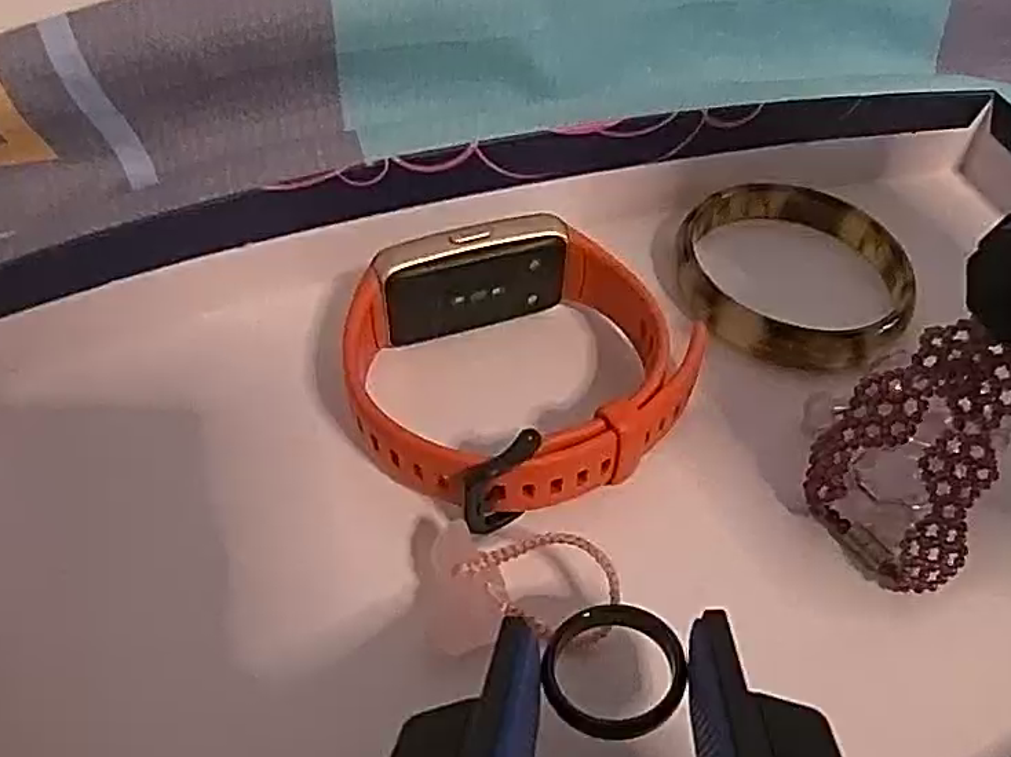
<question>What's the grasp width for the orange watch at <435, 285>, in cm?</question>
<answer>6.7 cm</answer>
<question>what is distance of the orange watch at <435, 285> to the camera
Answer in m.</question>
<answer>0.171 m</answer>
